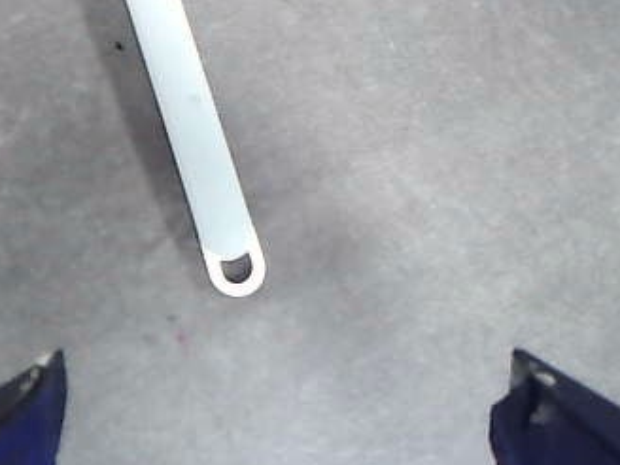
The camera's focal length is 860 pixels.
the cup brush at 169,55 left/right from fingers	left by 4.1 cm
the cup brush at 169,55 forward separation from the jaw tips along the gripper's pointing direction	18.3 cm
